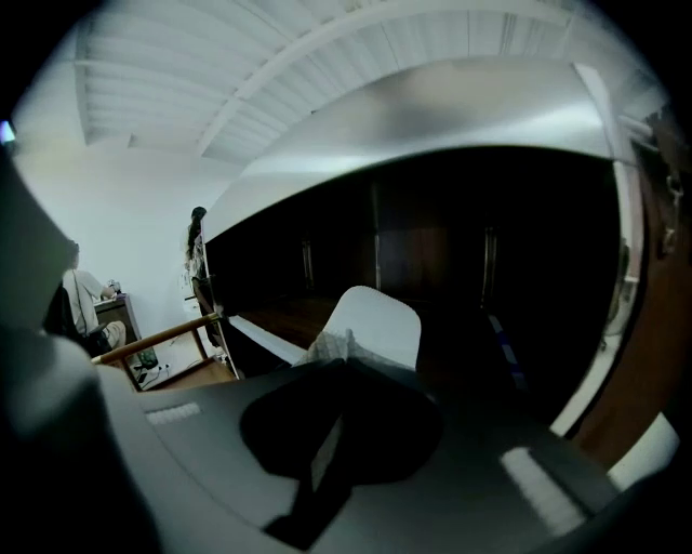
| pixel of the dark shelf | (433, 269) |
